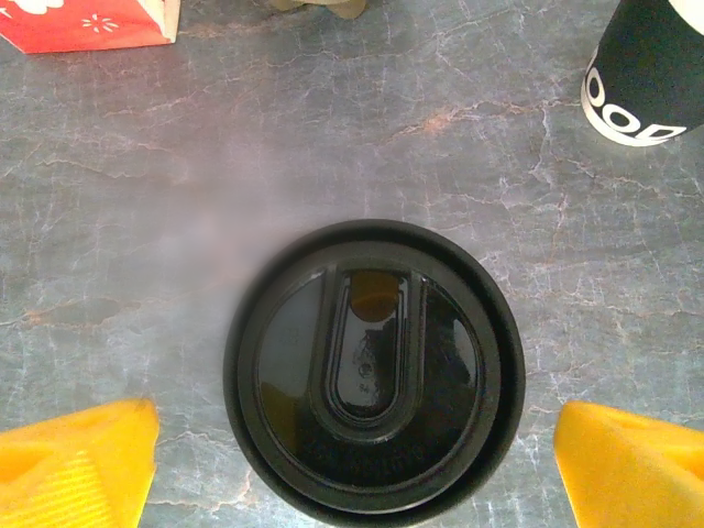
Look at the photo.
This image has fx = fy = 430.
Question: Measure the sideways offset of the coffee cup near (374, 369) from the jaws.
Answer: Right by 0.5 centimetres.

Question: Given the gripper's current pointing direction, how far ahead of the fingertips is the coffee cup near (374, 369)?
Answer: Roughly 2.4 centimetres.

